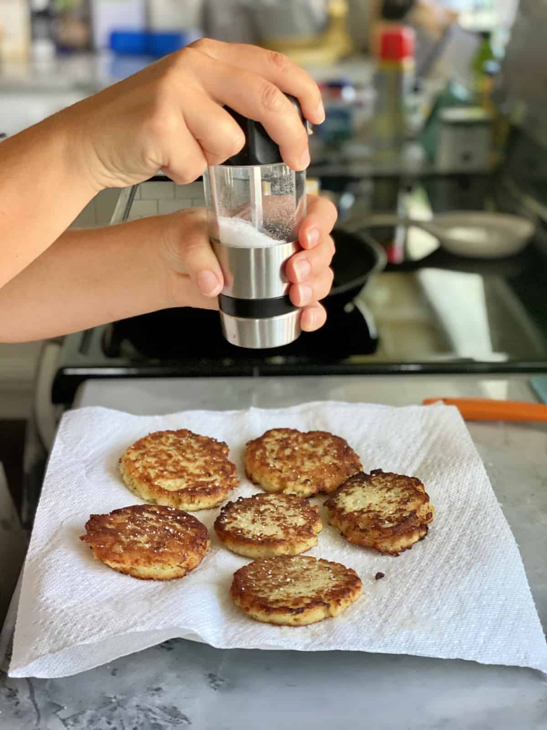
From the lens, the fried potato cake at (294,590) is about 77.4 cm away.
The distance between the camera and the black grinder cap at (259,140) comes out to 71.9 cm.
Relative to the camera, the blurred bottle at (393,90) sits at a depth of 192.0 cm.
